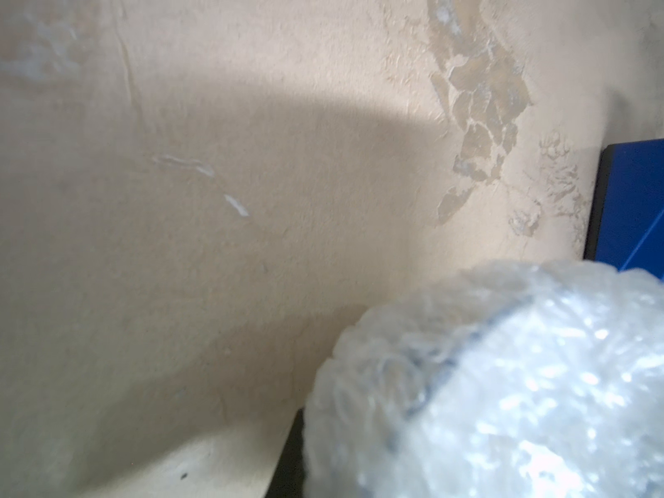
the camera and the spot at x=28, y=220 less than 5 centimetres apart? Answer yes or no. No.
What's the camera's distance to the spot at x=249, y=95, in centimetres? Approx. 9.0 centimetres.
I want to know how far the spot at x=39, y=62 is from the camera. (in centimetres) Approx. 6.5 centimetres.
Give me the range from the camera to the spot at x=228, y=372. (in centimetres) Approx. 9.9 centimetres.
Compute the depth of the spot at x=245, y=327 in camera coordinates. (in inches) Approx. 3.9 inches.
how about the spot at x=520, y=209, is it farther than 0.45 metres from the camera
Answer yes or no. No.
